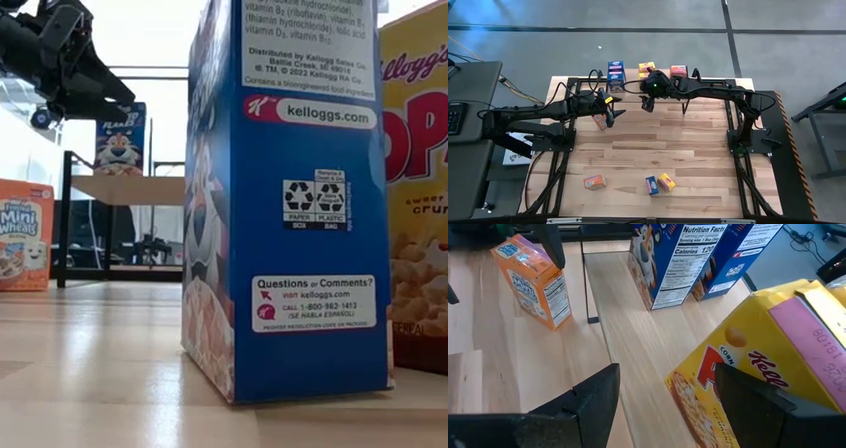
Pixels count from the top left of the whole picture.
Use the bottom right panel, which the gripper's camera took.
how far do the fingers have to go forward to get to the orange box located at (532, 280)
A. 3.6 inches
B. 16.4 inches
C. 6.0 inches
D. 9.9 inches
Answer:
C
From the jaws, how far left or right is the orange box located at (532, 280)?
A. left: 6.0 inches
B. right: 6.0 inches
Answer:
A
